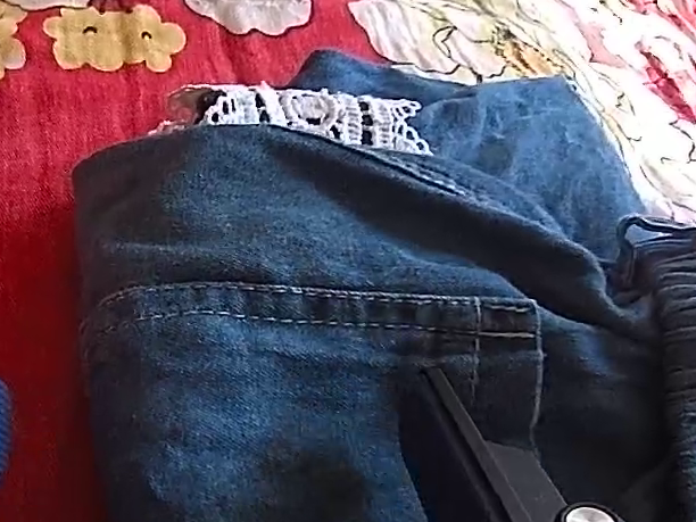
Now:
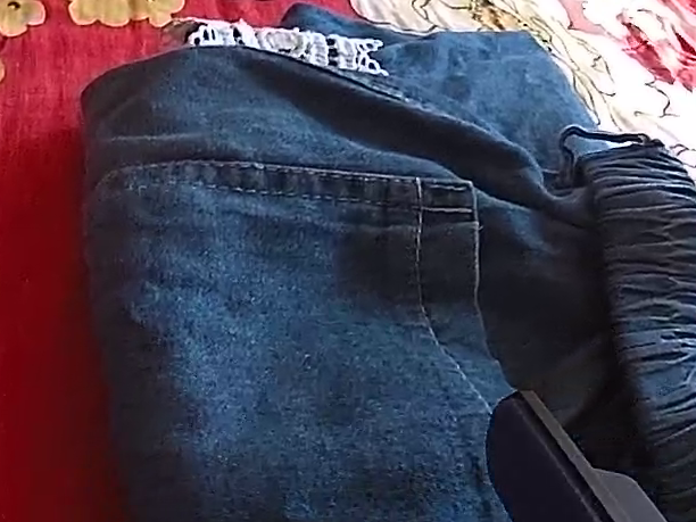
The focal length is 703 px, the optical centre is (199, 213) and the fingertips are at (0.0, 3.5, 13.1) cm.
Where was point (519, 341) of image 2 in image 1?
[575, 477]
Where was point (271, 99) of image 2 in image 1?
[305, 194]
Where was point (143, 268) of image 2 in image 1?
[164, 429]
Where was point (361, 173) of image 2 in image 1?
[413, 295]
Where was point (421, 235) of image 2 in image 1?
[478, 368]
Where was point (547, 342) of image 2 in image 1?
[604, 478]
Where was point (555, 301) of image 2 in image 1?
[616, 433]
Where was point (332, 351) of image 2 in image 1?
[383, 518]
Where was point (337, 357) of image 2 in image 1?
out of view
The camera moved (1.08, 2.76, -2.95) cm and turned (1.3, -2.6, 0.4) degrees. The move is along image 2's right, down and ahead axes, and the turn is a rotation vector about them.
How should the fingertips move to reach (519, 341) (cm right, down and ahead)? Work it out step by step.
Same point in image 1: (575, 477)
Lens distortion: too large to triangulate
Depth by eye ≈ 14.7 cm
Right of the camera ≈ 7.3 cm
Down from the camera ≈ 2.9 cm
From the fingertips = (right, down, depth) - fingertips = (7.3, 2.9, 14.7) - (0.0, 3.5, 13.1) = (7.3, -0.6, 1.6) cm
Would the fingertips close on that exact spot? no
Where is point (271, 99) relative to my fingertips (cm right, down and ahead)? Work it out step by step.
Same point in image 1: (305, 194)
Lens distortion: small
Corrected for the turn = (305, 194) rotated by (-1.3, 2.6, -0.4) degrees = (338, 209)
Disparity in y = 209 - 99 = 110 px
Pixels from centre = 209 - 213 = -4 px
Depth = (focal length * move down - pixels from centre * move ahead) / disparity = (703 * 2.76 - (-4) * (-2.95)) / 110 = (1940.28 - 11.8) / 110 = 1928.48 / 110 = 17.5 cm
Right of the camera = (x - centre x) * depth / focal length = (271 - 199) * 17.5 / 703 = 1.8 cm
Down from the camera = (y - centre y) * depth / focal length = (99 - 213) * 17.5 / 703 = -2.8 cm
From the fingertips = (right, down, depth) - fingertips = (1.8, -2.8, 17.5) - (0.0, 3.5, 13.1) = (1.8, -6.3, 4.4) cm
Would the fingertips close on that exact spot? no
